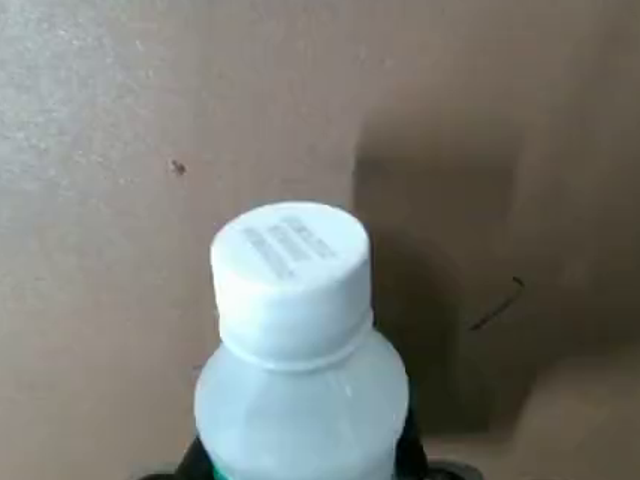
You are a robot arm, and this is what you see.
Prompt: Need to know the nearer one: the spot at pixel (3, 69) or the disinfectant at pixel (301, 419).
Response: the disinfectant at pixel (301, 419)

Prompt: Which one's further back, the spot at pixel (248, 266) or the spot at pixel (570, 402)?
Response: the spot at pixel (570, 402)

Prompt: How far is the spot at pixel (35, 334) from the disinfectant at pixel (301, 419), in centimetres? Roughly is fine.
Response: 11 centimetres

